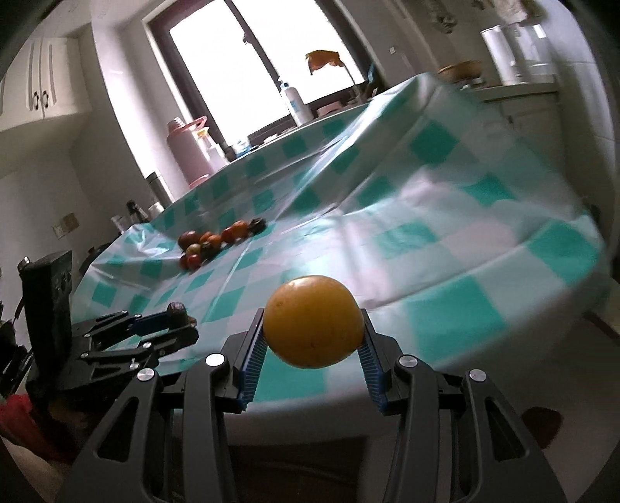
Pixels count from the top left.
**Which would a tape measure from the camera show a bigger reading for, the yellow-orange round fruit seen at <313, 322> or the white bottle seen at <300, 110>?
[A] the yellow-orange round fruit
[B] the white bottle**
[B]

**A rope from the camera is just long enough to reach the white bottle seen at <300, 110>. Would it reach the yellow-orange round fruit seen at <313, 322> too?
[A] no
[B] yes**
[B]

